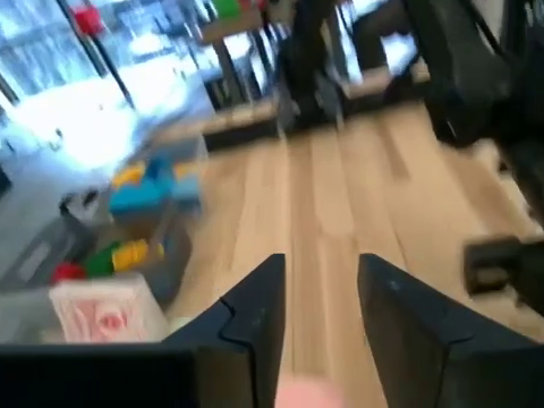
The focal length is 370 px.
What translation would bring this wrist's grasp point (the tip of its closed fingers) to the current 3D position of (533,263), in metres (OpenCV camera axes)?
(0.145, 0.017, 0.107)

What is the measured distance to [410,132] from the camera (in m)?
0.57

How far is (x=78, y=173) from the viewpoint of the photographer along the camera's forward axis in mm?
3284

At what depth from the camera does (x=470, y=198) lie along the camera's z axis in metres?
0.42

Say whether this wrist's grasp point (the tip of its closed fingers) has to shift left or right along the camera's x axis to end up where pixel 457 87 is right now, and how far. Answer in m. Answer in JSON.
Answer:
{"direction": "right", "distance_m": 0.132}

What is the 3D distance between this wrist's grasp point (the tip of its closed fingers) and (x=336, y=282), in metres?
0.29

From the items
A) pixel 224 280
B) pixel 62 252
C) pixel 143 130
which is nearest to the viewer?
pixel 224 280

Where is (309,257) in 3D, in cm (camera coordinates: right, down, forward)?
(4.5, 6.3, 42.6)

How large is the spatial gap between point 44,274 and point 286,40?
0.47 metres

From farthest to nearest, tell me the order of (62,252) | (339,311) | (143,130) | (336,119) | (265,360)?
1. (143,130)
2. (336,119)
3. (62,252)
4. (339,311)
5. (265,360)

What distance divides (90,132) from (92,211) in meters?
4.03

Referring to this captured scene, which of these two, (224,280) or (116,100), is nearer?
(224,280)

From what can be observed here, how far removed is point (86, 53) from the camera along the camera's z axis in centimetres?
462.5

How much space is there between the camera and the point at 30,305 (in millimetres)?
412

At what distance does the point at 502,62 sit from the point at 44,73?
5.66 meters

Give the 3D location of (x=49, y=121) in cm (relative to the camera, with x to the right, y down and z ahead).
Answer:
(-277.7, -102.6, 472.8)

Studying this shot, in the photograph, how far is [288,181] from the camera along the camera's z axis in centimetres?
56.8

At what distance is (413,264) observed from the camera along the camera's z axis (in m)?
0.37

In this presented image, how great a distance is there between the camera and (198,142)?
1.993 feet

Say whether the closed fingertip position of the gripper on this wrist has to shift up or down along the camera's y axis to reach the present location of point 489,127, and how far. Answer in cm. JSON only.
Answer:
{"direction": "up", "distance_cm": 8.2}

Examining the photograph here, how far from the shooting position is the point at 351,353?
31.9 cm

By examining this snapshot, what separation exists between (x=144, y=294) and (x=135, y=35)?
4.81 metres

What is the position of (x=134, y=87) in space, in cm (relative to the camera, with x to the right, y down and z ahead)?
(-173.9, -147.2, 475.4)

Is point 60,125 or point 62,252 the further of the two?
point 60,125

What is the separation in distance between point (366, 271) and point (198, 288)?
37.6cm

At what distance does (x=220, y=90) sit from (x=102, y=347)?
272.9 cm

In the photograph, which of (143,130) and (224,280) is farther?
(143,130)
